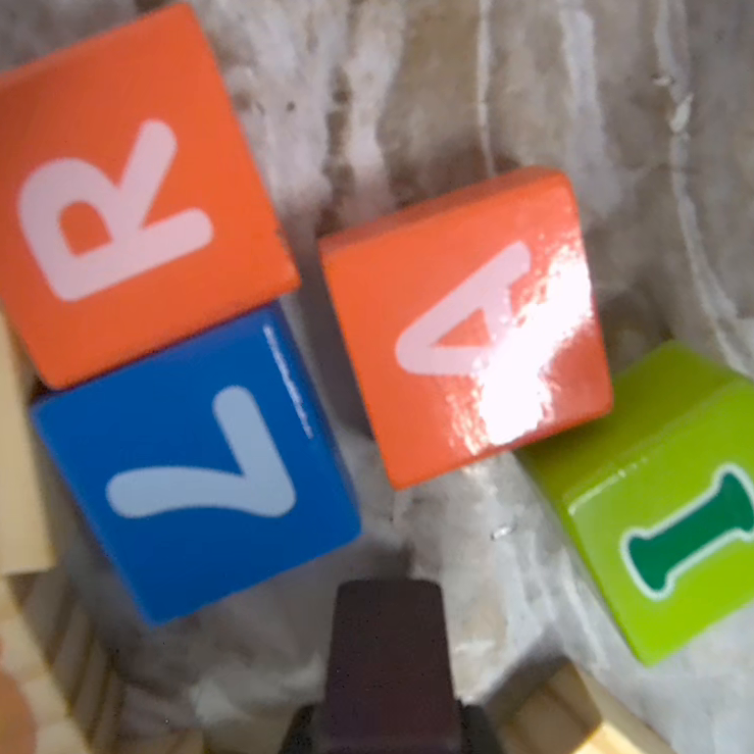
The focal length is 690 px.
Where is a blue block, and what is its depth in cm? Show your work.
Position in the image: (193, 449)
Edges: (87, 518), (325, 419)
Size in pixels = sqrt((325 - 87)^2 + (518 - 419)^2) = 258 px
True size: about 2.9 cm
Depth = focal length * true size / size in pixels = 690 * 2.9 / 258 = 7.8 cm
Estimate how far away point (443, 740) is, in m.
0.074
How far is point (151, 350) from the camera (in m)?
0.077
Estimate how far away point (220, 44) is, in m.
0.083
